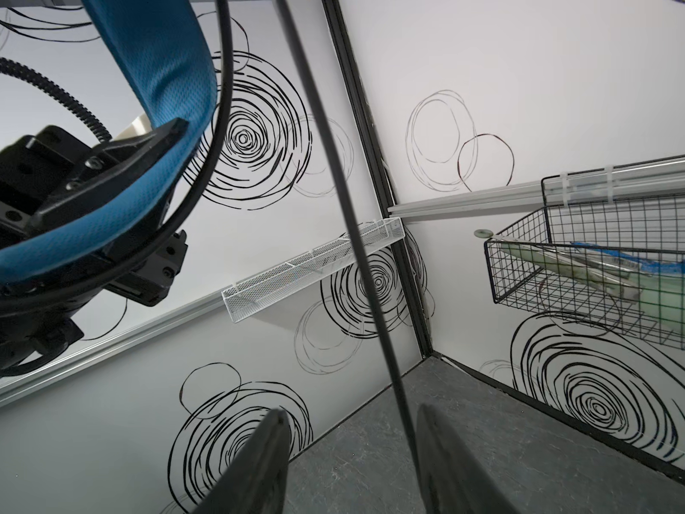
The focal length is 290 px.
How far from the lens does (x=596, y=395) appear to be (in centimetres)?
50.9

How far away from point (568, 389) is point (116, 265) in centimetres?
72.7

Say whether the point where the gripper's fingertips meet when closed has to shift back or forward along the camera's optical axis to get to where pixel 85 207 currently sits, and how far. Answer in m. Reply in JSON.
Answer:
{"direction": "forward", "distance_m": 0.052}

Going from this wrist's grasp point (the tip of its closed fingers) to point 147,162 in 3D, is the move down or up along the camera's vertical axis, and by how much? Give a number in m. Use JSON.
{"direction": "up", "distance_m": 0.095}

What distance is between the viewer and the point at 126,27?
0.464 feet

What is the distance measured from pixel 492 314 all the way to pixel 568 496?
321 mm

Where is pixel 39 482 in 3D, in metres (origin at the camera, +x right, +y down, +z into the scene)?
(-0.548, 0.382, 0.539)

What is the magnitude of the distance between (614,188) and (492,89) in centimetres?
23.9

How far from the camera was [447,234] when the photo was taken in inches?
27.60

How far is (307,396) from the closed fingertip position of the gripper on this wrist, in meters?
0.72

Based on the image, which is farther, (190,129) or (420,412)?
(190,129)

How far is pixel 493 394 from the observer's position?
2.094ft

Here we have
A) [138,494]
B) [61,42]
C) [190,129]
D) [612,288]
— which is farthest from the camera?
[138,494]

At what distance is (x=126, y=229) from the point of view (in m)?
0.15

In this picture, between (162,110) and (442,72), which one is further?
(442,72)

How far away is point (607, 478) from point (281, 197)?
30.12 inches

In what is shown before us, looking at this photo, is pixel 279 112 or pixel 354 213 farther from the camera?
pixel 354 213

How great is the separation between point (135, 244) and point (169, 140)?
0.189ft

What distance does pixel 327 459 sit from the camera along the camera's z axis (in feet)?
2.08

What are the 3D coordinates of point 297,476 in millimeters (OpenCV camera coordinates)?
(-95, 440, 620)

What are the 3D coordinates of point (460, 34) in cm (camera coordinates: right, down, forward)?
(20.4, -36.1, 49.0)

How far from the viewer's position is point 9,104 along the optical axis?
19.26 inches

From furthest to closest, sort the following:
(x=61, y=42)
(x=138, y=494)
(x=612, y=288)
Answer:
(x=138, y=494)
(x=61, y=42)
(x=612, y=288)

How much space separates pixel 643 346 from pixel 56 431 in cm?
100.9

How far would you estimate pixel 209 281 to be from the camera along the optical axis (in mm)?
639

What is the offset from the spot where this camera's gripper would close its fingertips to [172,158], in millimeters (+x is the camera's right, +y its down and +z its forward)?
(-87, -96, 51)

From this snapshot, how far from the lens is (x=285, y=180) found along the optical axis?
704mm
